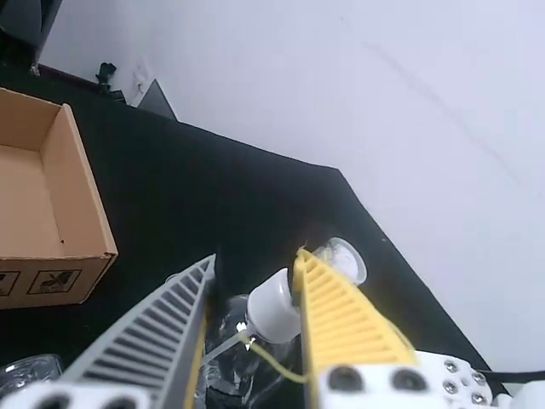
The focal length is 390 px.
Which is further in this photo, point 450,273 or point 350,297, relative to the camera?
point 450,273

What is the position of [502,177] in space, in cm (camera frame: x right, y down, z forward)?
(35.8, -3.2, 58.1)

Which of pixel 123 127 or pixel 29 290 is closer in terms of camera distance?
pixel 29 290

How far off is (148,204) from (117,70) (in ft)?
4.080

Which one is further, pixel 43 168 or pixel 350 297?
pixel 43 168

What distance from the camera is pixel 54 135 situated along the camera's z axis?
0.301 m

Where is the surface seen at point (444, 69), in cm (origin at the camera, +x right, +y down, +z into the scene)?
(29.6, -21.1, 63.4)

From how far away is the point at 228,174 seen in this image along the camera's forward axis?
503mm

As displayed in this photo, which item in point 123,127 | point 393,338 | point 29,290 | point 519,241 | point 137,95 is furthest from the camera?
point 137,95

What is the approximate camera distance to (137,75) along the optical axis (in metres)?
1.325

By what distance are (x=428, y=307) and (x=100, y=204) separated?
20.28 inches

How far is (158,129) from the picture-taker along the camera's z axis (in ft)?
1.576

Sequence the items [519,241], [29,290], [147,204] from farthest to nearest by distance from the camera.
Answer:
[519,241]
[147,204]
[29,290]

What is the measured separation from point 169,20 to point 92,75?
0.461m

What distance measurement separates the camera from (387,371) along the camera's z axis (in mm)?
75

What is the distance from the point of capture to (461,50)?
2.016 ft

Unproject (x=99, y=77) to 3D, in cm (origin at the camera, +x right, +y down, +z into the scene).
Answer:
(-61.5, -45.4, 145.9)

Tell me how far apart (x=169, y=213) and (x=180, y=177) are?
6.8 centimetres

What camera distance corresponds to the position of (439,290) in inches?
25.27

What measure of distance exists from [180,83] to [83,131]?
81.3 centimetres

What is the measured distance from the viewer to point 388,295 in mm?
534

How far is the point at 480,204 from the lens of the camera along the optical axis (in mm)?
603

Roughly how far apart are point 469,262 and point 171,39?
1.011m
